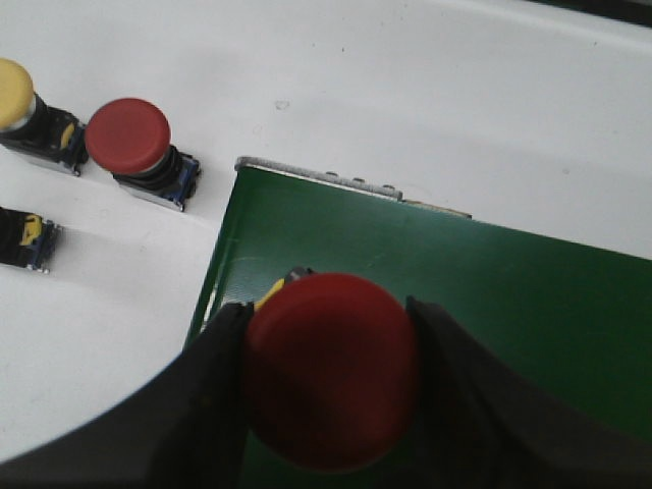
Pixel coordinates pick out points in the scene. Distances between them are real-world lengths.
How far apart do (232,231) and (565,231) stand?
0.199 metres

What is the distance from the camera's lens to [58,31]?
0.333 m

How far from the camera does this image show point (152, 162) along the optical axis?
236mm

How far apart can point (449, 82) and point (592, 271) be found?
0.513 feet

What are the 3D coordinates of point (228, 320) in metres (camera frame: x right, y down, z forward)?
(-0.022, 0.022, 0.110)

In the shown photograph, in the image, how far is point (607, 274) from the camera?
22.5 cm

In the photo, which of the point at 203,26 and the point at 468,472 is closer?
the point at 468,472

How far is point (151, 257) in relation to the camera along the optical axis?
29.5 cm

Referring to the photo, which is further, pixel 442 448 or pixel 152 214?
pixel 152 214

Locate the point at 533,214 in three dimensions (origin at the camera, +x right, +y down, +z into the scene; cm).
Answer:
(12.4, -0.4, 30.2)

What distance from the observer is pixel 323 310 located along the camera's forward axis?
0.345 ft

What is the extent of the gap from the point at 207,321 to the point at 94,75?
0.198 meters

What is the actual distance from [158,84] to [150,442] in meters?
0.297

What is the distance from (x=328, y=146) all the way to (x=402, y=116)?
5.2 cm

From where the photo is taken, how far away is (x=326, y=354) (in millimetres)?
103

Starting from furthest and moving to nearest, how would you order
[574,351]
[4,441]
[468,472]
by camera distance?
1. [4,441]
2. [574,351]
3. [468,472]

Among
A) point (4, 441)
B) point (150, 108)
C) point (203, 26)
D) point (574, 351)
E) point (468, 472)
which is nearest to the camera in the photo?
point (468, 472)

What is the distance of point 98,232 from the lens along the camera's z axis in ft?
0.982

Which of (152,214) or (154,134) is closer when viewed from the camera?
(154,134)

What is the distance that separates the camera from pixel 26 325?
0.935 feet

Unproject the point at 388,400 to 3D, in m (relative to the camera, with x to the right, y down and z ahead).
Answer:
(0.013, 0.037, 0.103)

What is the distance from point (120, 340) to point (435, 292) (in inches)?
7.03

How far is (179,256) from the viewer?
296 millimetres
